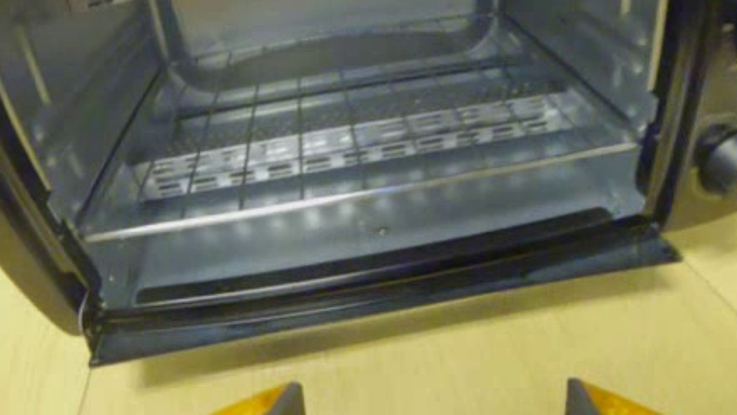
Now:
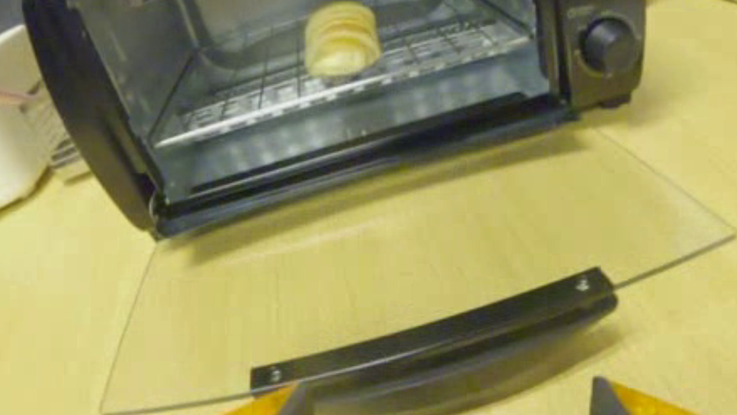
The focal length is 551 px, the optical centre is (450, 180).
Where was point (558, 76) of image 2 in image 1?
[658, 194]
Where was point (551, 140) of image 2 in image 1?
[629, 276]
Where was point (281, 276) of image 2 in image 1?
out of view
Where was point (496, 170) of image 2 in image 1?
[554, 306]
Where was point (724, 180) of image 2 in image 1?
out of view
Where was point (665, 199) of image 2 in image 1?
out of view
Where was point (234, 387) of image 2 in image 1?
out of view
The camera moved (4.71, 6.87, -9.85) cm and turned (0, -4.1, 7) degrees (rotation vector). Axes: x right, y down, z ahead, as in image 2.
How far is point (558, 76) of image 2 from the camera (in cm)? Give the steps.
Match in image 1: (658, 194)
Lens distortion: too large to triangulate
Depth ≈ 33.6 cm
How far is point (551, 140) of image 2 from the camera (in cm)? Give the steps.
Match in image 1: (629, 276)
Lens distortion: too large to triangulate
Depth ≈ 36.6 cm
